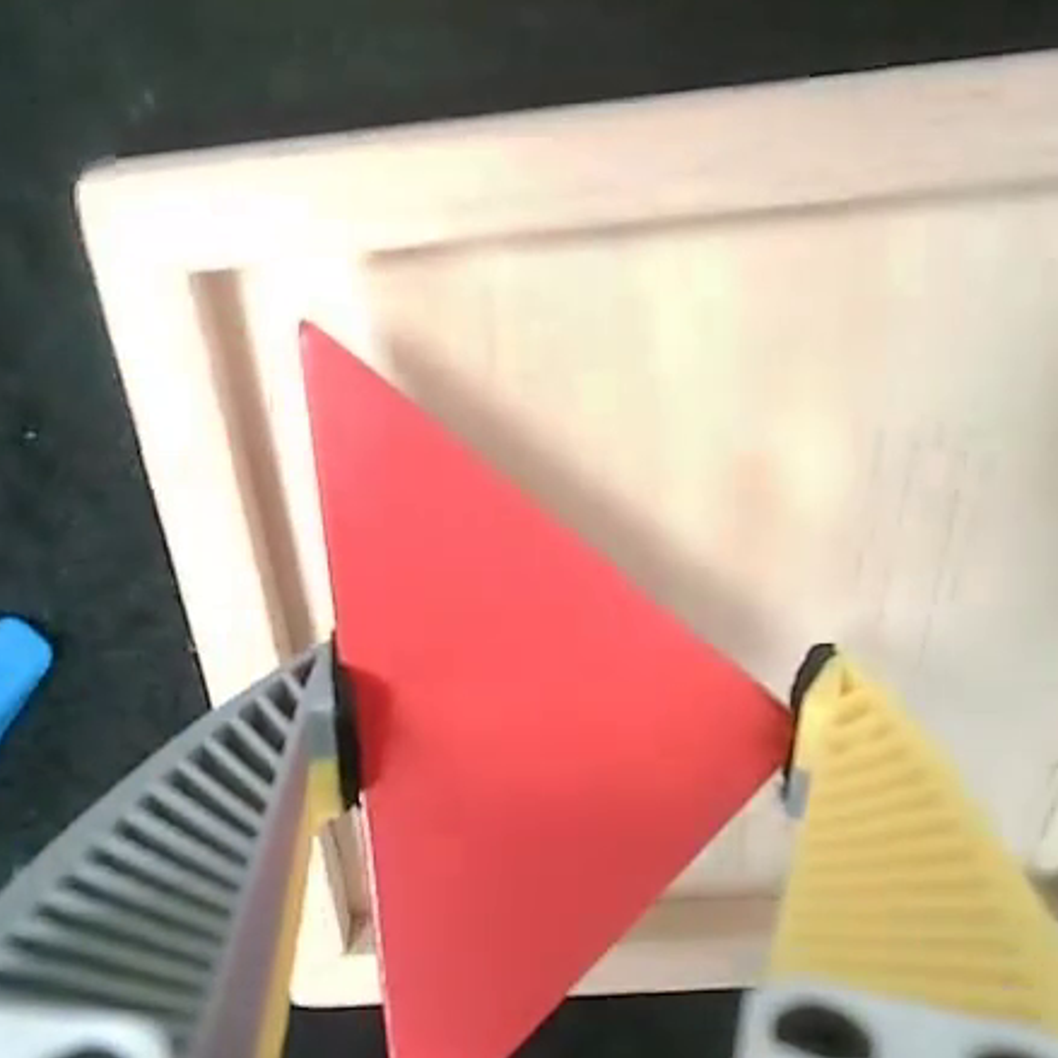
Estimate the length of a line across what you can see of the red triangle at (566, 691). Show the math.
Real span ≈ 4.0 cm
Endpoints: (357, 718), (739, 670)
Span in the image = √((739 − 357)² + (718 − 670)²) = 385 px
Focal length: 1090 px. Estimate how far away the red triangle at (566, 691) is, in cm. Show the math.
Depth = focal length × real span ÷ span in the image = 1090 × 4.0 ÷ 385 = 11.3 cm
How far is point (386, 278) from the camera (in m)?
0.114
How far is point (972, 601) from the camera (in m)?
0.129
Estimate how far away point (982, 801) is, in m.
0.144
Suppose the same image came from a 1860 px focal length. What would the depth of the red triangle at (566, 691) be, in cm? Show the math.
Depth = focal length × real span ÷ span in the image = 1860 × 4.0 ÷ 385 = 19.3 cm
